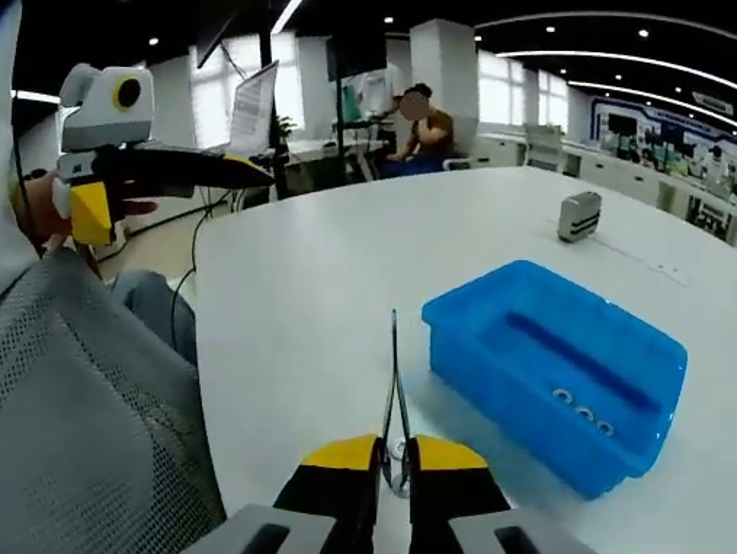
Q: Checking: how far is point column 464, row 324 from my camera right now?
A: About 21.8 centimeters
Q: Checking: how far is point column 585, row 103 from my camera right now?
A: About 506.3 centimeters
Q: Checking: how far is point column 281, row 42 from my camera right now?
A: About 329.3 centimeters
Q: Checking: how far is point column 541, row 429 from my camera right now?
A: About 12.7 centimeters
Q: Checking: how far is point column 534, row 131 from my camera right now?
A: About 238.2 centimeters
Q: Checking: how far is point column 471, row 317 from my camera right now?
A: About 22.0 centimeters
